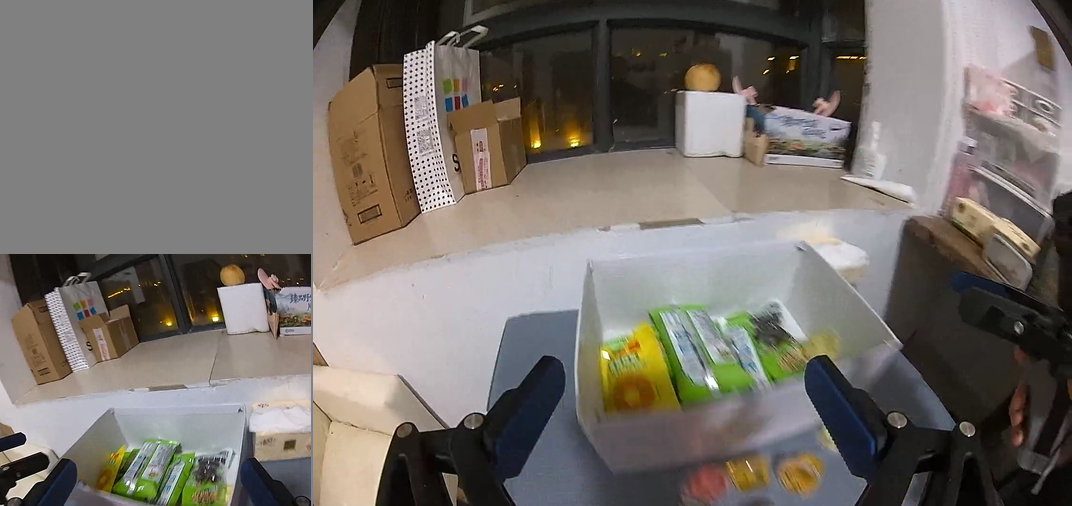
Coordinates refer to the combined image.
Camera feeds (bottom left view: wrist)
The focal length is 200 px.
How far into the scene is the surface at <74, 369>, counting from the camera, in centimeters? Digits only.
87.9
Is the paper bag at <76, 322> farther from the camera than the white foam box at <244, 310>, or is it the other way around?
paper bag
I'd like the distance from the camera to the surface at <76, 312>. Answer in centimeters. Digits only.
81.8
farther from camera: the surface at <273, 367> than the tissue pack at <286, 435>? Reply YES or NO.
YES
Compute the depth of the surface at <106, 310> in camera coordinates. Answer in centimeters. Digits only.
100.9
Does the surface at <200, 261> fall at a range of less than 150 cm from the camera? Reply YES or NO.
YES
